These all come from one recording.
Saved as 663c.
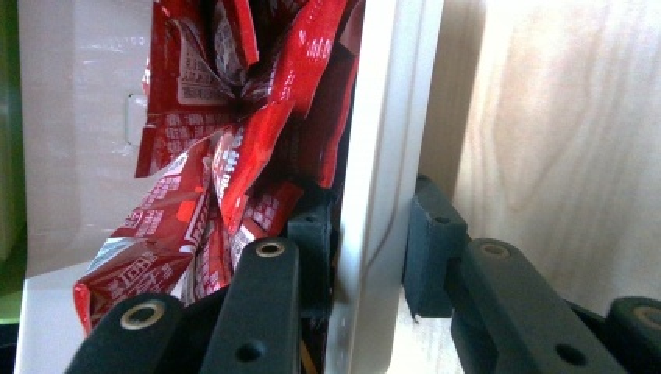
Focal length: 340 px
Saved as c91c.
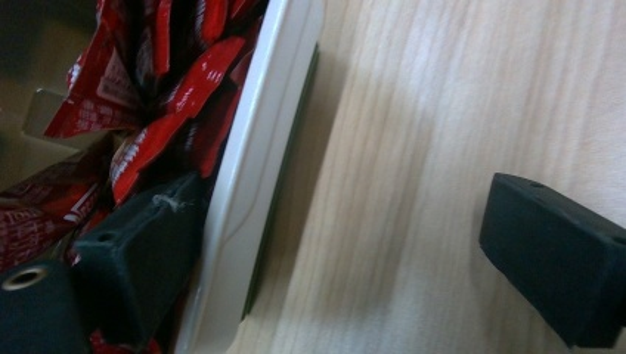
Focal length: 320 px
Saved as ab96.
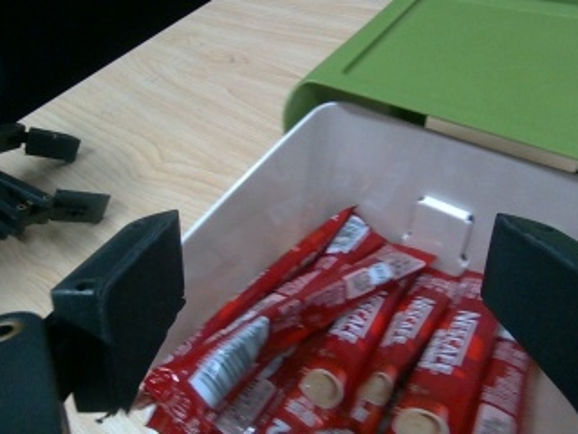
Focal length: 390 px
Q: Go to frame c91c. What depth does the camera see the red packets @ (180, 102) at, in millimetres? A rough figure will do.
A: It's 88 millimeters away.
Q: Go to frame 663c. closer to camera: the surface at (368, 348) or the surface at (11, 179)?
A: The surface at (368, 348).
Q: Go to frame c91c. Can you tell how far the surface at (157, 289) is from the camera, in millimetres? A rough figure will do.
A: Around 66 millimeters.
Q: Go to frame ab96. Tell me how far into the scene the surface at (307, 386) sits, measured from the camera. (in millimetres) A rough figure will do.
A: Depth: 148 millimeters.
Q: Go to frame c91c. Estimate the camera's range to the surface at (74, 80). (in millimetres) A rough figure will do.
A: Approximately 79 millimeters.
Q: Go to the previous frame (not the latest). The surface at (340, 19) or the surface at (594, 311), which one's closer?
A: The surface at (594, 311) is nearer the lens.
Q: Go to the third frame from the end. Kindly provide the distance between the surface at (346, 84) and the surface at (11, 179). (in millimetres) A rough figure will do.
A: roughly 133 millimeters
